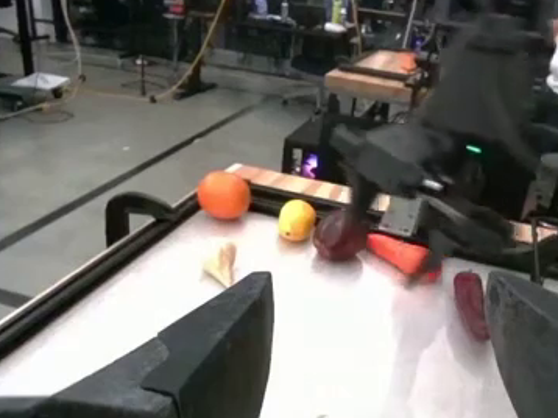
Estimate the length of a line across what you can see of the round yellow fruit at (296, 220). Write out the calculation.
Physical size: about 5.8 cm
Edge pixels: (296, 200), (296, 240)
Size in the image = 240 - 200 = 40 px
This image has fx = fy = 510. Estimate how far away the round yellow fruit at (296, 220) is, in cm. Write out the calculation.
Distance from the camera = focal length * physical size / size in the image = 510 * 5.8 / 40 = 74.0 cm
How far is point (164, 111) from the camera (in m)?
4.136
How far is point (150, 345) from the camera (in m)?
0.072
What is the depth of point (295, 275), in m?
0.649
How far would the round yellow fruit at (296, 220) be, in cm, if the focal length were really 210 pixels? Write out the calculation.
Distance from the camera = focal length * physical size / size in the image = 210 * 5.8 / 40 = 30.4 cm
